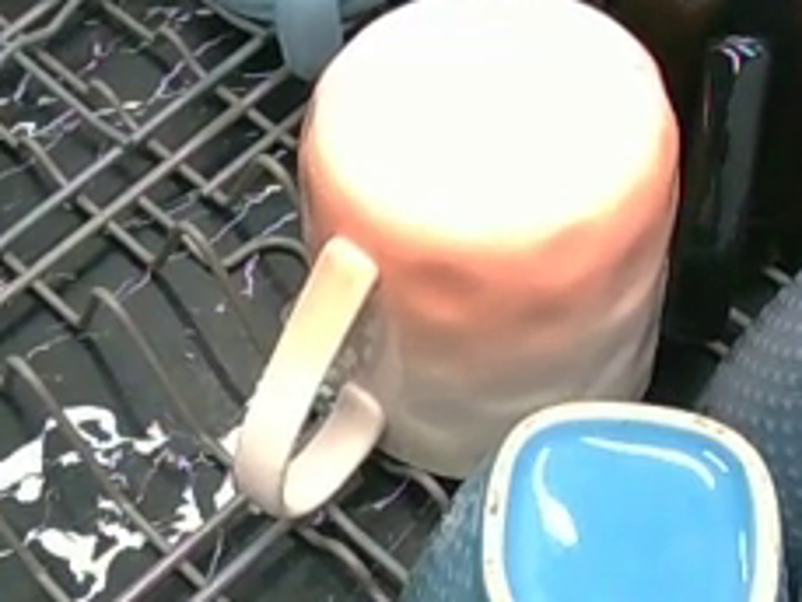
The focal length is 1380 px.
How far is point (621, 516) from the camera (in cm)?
23.6
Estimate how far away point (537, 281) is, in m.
0.29
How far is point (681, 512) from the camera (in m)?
0.24
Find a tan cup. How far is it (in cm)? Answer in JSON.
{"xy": [492, 127], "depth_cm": 29.1}
